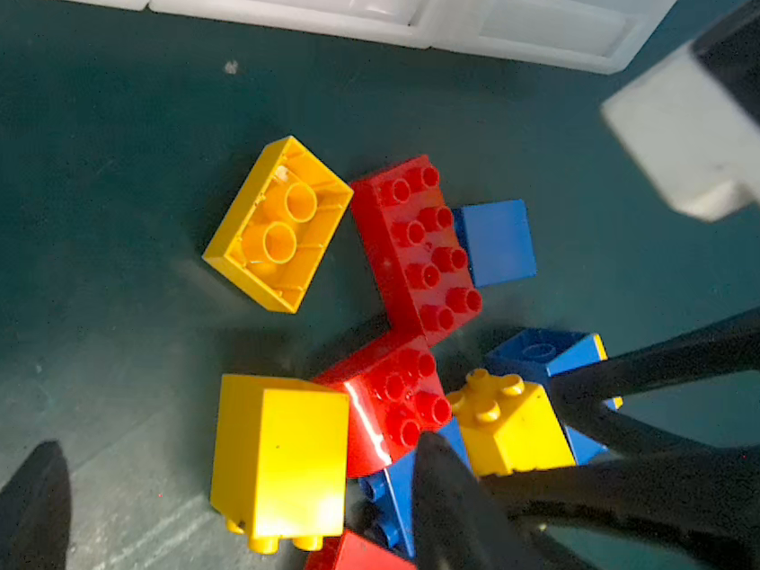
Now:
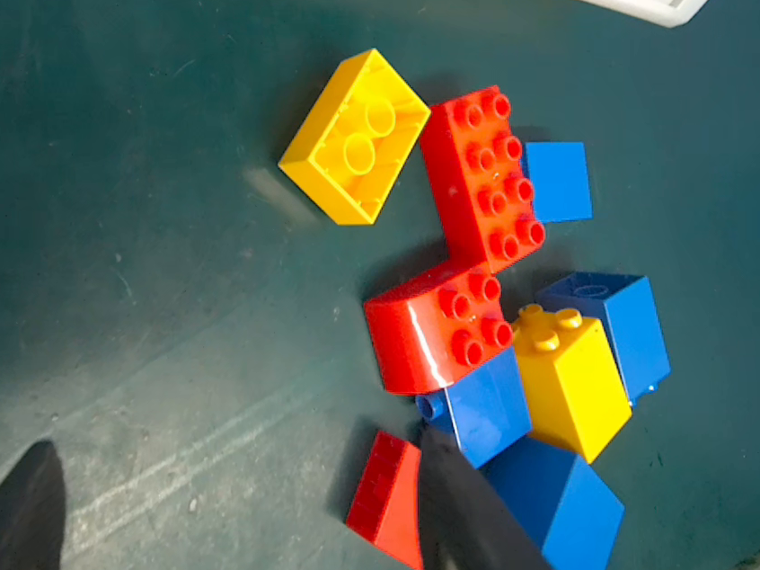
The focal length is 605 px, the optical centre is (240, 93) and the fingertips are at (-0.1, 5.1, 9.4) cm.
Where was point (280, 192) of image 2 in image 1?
[209, 283]
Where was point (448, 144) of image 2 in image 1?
[377, 219]
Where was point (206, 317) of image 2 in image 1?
[132, 419]
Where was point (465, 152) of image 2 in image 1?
[394, 227]
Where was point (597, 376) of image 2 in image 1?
[541, 444]
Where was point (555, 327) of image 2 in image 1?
[498, 395]
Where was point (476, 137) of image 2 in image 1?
[403, 210]
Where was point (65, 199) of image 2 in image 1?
out of view
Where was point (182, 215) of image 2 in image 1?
[105, 317]
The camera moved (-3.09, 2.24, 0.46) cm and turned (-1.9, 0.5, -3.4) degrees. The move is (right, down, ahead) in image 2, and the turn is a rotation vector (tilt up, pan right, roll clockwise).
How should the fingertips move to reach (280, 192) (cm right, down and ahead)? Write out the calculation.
In image 1: (209, 283)
Lens distortion: small
Corrected for the turn = (209, 283) rotated by (1.9, -0.5, 3.4) degrees = (194, 259)
Disparity in x = 194 - 280 = -86 px
Pixels from centre = 194 - 240 = -46 px
Depth = (focal length * move right - pixels from centre * move ahead) / disparity = (605 * (-3.09) - (-46) * 0.46) / (-86) = (-1869.45 - (-21.16)) / (-86) = -1848.29 / (-86) = 21.5 cm
Right of the camera: about 1.4 cm
Down from the camera: about 3.3 cm
Offset = (right, down, depth) - fingertips = (1.4, 3.3, 21.5) - (-0.1, 5.1, 9.4) = (1.5, -1.8, 12.1) cm
If I closed now, would that point be between the fingertips? no
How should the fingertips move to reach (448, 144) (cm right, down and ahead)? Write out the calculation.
In image 1: (377, 219)
Lens distortion: small
Corrected for the turn = (377, 219) rotated by (1.9, -0.5, 3.4) degrees = (364, 206)
Disparity in x = 364 - 448 = -84 px
Pixels from centre = 364 - 240 = 124 px
Depth = (focal length * move right - pixels from centre * move ahead) / disparity = (605 * (-3.09) - 124 * 0.46) / (-84) = (-1869.45 - 57.04) / (-84) = -1926.49 / (-84) = 22.9 cm
Right of the camera = (x - centre x) * depth / focal length = (448 - 240) * 22.9 / 605 = 7.9 cm
Down from the camera = (y - centre y) * depth / focal length = (144 - 93) * 22.9 / 605 = 1.9 cm
Offset = (right, down, depth) - fingertips = (7.9, 1.9, 22.9) - (-0.1, 5.1, 9.4) = (8.0, -3.2, 13.5) cm
If I closed now, would that point be between the fingertips? no
